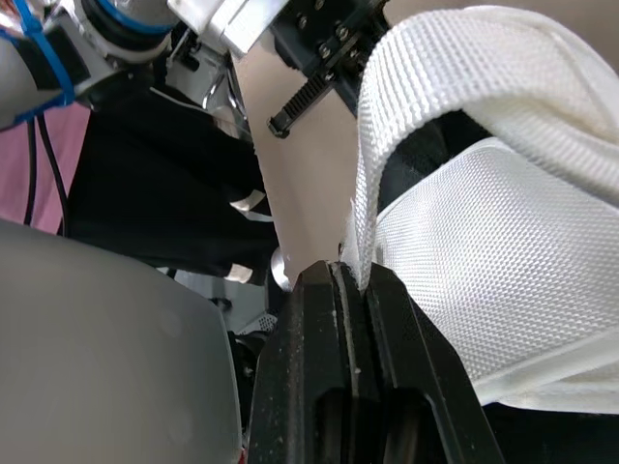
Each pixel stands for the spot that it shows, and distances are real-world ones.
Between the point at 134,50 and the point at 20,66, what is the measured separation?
2.76 inches

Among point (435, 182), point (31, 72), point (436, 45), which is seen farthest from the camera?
point (31, 72)

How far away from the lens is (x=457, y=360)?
0.064 metres

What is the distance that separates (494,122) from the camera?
0.205 feet

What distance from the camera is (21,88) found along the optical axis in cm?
24.8

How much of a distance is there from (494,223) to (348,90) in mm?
81

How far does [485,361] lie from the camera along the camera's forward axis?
0.422 feet

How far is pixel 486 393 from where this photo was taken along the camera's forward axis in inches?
5.04

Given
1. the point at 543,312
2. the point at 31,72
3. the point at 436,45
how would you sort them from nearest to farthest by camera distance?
the point at 436,45
the point at 543,312
the point at 31,72

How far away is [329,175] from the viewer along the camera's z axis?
225 millimetres

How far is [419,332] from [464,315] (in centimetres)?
8.4

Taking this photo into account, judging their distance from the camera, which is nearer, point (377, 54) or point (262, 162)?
point (377, 54)

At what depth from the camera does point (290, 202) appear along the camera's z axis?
0.244 m

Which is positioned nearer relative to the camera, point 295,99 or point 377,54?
point 377,54

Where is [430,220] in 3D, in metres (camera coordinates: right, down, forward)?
(0.054, -0.006, 0.167)

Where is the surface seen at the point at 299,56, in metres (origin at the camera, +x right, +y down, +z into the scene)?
(-0.004, -0.072, 0.153)

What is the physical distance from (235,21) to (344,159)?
0.110 metres

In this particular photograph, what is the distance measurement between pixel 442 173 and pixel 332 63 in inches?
2.66

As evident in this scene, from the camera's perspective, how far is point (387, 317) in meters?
0.066

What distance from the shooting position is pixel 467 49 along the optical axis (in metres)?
0.061

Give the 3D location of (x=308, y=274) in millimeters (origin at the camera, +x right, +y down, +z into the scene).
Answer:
(0, 8, 79)

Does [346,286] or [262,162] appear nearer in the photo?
[346,286]

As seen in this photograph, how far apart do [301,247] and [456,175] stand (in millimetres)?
101
